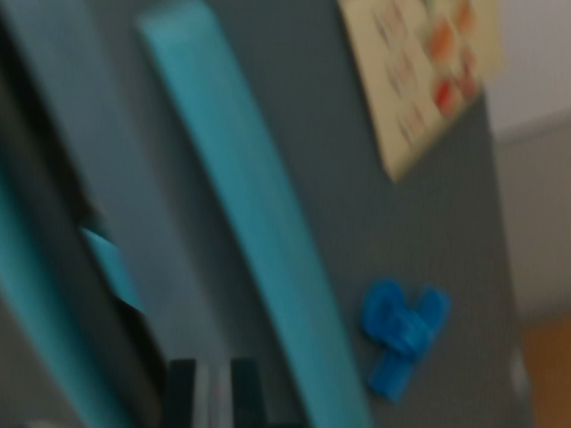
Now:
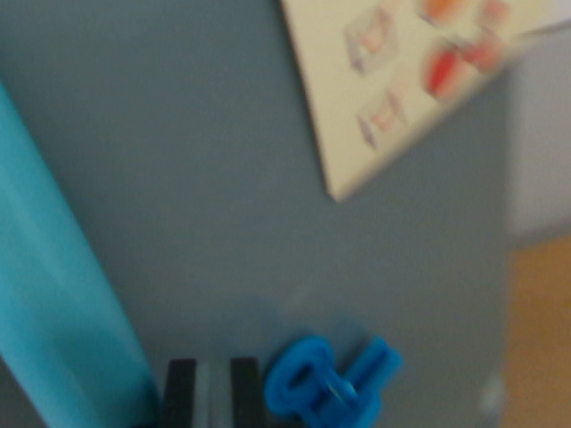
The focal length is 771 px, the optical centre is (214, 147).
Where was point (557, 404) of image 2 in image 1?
out of view
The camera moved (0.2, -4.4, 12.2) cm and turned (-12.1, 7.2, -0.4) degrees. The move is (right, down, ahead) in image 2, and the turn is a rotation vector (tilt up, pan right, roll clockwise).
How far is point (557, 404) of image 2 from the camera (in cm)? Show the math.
Match in image 1: out of view, so can't triangulate
Estimated depth ≈ 47.4 cm
